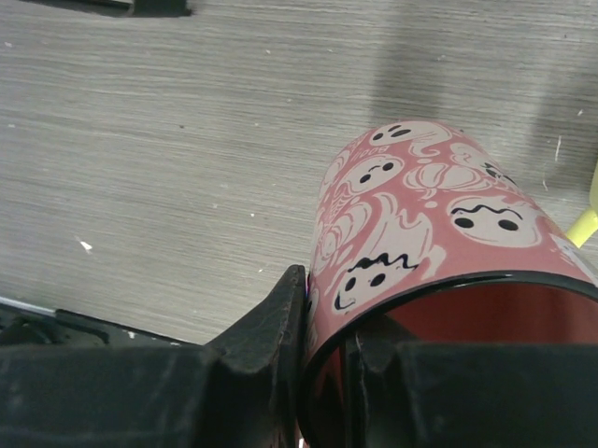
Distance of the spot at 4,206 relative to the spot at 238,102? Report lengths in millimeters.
~302 millimeters
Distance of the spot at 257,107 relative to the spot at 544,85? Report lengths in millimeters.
~194 millimeters
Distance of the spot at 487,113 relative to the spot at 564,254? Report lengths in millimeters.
~196 millimeters
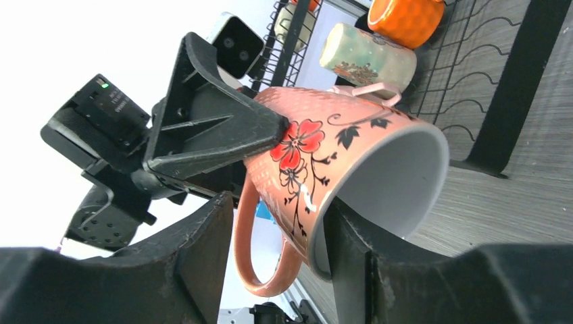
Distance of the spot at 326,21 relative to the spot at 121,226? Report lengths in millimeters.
~741 millimeters
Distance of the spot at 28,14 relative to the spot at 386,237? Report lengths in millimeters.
~848 millimeters
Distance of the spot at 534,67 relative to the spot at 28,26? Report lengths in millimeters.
~882 millimeters
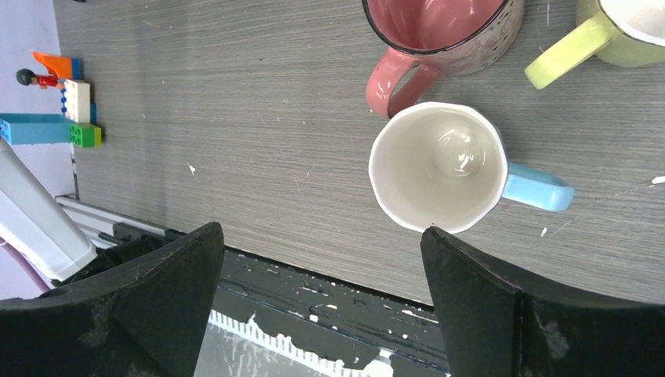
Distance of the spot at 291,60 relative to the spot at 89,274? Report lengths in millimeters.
~365 millimeters
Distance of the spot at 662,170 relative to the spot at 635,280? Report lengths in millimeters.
~85 millimeters
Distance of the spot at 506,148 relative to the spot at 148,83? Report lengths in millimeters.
~473 millimeters
